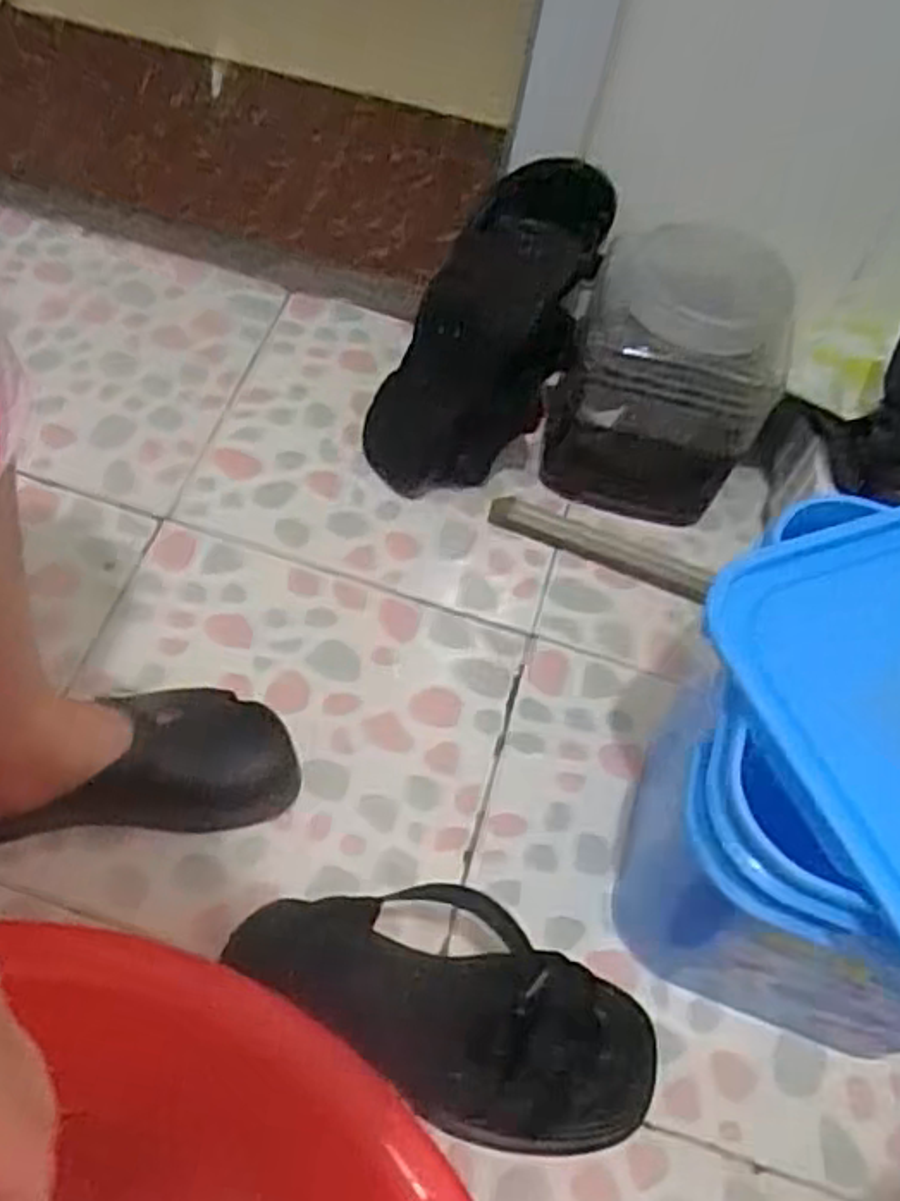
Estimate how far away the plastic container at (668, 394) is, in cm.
81.6
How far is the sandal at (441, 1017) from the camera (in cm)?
56.1
